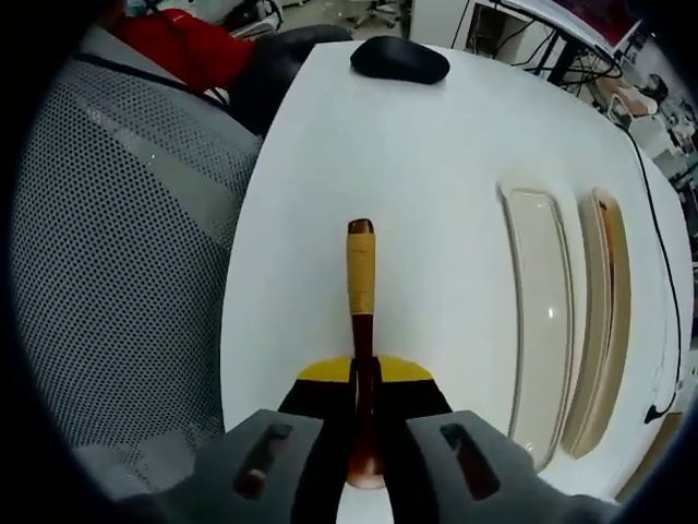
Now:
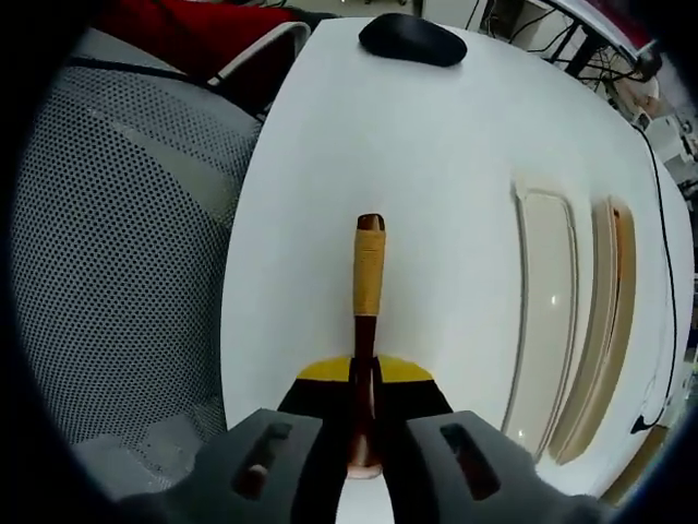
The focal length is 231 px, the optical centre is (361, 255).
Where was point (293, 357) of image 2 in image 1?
[294, 359]
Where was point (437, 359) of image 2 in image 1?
[435, 360]
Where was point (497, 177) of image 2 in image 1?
[483, 180]
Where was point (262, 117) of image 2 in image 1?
[262, 135]
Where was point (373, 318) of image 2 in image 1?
[369, 316]
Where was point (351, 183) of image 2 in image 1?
[347, 192]
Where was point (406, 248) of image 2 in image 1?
[400, 248]
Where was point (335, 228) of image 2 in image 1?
[333, 233]
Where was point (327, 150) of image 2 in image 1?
[324, 162]
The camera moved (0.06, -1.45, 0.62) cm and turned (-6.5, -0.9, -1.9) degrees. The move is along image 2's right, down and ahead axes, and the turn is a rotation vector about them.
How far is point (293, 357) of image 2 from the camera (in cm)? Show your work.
Match in image 1: (294, 359)
Lens distortion: too large to triangulate
Depth ≈ 12.2 cm
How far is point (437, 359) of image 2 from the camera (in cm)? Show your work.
Match in image 1: (435, 360)
Lens distortion: too large to triangulate
Depth ≈ 11.6 cm
